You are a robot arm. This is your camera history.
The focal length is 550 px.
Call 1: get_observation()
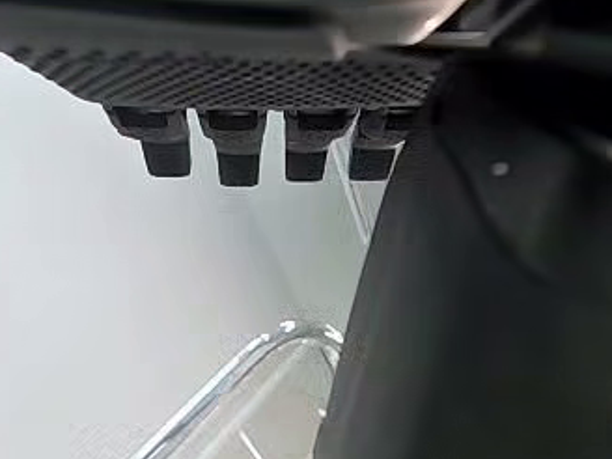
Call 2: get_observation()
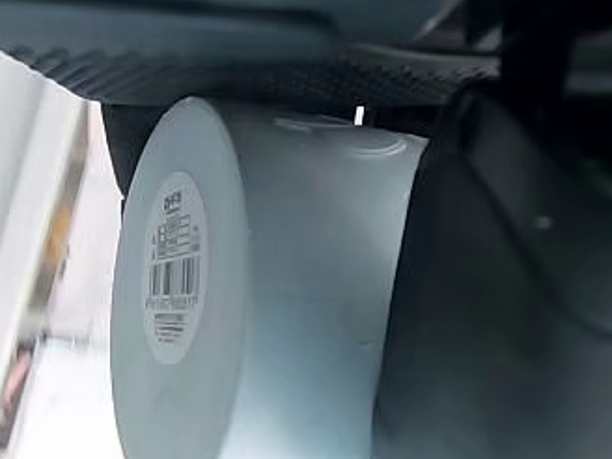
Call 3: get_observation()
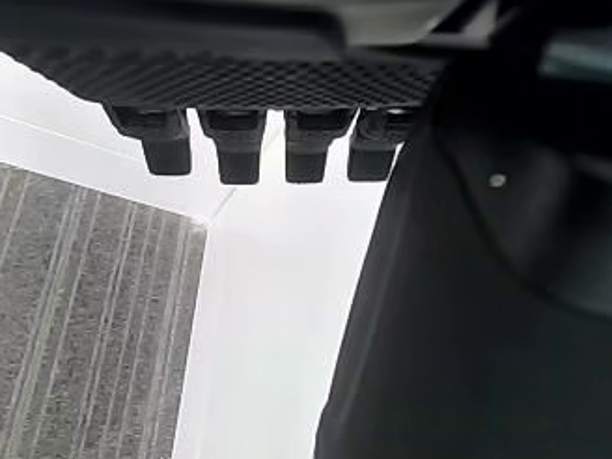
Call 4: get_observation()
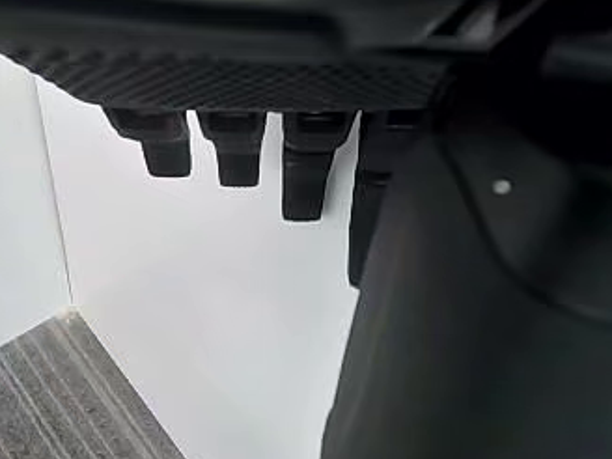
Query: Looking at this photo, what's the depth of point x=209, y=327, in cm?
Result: 32.9 cm
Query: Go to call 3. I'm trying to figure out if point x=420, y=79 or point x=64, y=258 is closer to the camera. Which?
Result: point x=420, y=79
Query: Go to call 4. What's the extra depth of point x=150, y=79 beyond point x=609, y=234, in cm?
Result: 2.4 cm
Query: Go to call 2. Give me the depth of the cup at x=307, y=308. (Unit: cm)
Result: 7.0 cm
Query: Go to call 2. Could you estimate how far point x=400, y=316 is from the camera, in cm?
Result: 6.6 cm
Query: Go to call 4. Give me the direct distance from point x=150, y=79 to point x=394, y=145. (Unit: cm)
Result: 4.9 cm
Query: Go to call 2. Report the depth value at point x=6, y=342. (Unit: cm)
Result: 66.9 cm
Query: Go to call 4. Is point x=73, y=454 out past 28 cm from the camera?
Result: yes
